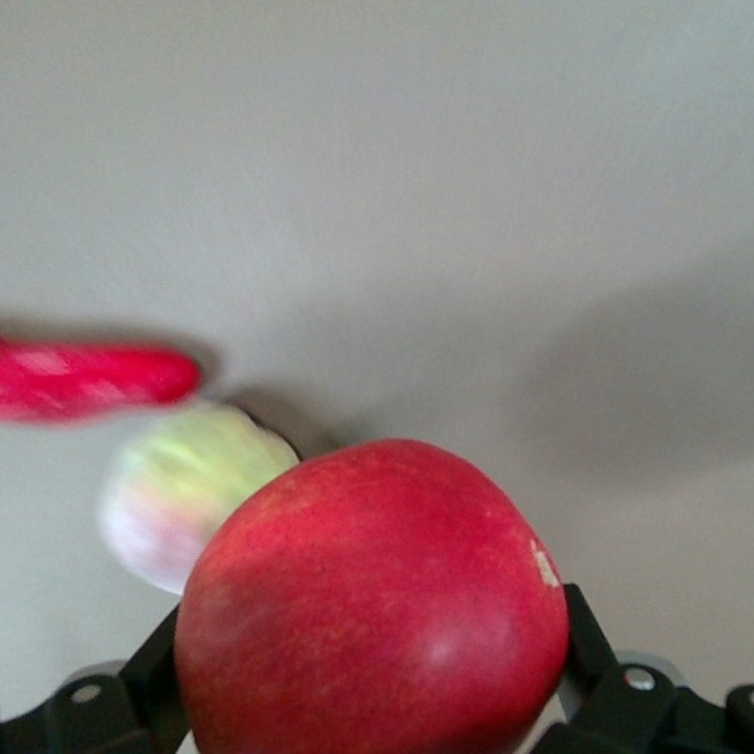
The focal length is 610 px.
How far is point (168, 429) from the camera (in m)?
0.242
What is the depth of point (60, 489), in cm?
31.5
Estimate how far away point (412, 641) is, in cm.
10.3
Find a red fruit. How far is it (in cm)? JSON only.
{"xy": [374, 608], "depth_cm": 10.4}
